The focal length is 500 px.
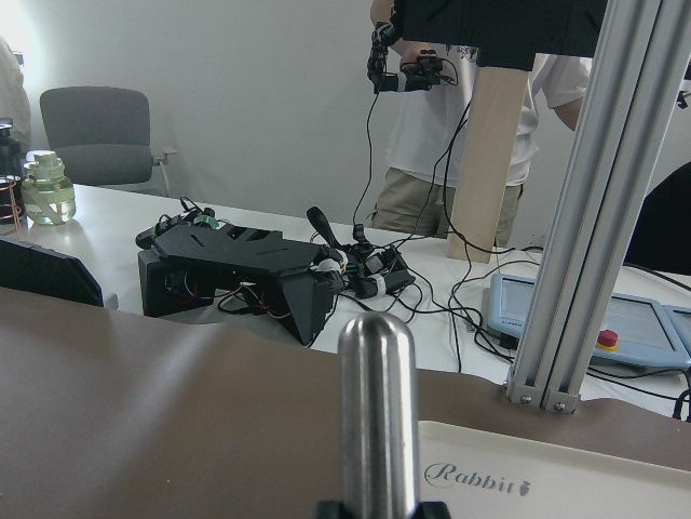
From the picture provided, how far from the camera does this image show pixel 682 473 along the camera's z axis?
42.7cm

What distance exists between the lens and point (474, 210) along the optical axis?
1054 millimetres

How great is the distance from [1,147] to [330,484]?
1.022 metres

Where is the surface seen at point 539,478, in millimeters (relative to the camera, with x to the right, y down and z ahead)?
(162, 181, 421)

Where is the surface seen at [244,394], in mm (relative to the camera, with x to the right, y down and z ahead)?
(-99, 129, 492)

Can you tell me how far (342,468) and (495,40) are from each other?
0.957 metres

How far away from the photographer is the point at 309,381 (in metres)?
0.518

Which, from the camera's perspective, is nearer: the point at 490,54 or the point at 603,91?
the point at 603,91

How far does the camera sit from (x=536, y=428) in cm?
47.6

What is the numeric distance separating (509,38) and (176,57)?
189.5 cm

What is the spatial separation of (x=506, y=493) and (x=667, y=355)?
1.601 feet

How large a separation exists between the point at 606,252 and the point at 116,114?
226.0 centimetres

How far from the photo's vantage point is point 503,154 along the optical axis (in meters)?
0.998

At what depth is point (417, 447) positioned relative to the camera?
0.131 metres

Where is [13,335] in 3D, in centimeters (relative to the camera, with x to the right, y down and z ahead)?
(-36.5, 8.0, 55.0)

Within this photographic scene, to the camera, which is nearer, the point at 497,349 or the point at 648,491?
the point at 648,491

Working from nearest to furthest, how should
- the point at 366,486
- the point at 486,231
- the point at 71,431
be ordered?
the point at 366,486
the point at 71,431
the point at 486,231

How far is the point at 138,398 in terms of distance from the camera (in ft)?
1.560

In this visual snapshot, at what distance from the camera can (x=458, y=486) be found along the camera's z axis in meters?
0.408

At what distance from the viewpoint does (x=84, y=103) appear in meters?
2.143

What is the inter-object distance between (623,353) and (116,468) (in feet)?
2.255

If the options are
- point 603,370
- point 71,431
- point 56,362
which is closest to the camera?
point 71,431

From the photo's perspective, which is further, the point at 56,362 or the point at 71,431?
the point at 56,362
